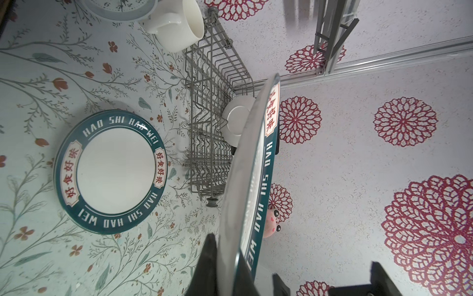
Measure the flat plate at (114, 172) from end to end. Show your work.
Real span: about 16.7 cm
Opposite edges: (108, 110), (113, 233)
Apparent span = sqrt((113 - 108)^2 + (233 - 110)^2) = 123 px
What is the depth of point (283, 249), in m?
0.732
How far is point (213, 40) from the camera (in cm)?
51.3
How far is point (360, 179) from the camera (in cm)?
63.4
